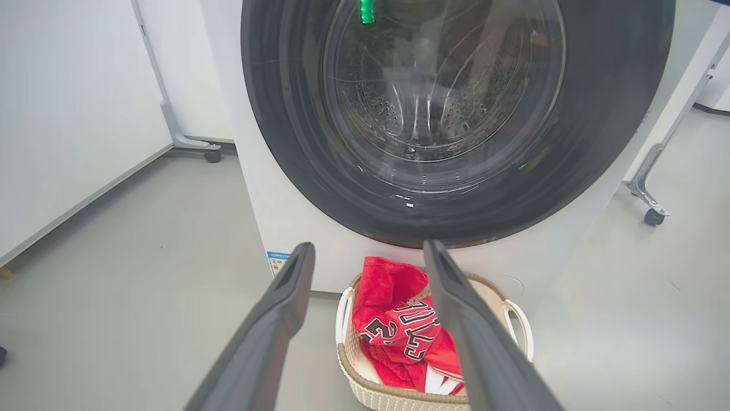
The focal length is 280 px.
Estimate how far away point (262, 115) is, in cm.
35.8
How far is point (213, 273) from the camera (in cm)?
67.6
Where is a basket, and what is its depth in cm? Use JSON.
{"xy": [373, 394], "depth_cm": 35.1}
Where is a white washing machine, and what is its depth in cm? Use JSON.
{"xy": [434, 123], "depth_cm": 41.8}
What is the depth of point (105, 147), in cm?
79.3
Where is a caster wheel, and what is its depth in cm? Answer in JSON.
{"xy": [652, 217], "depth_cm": 91.0}
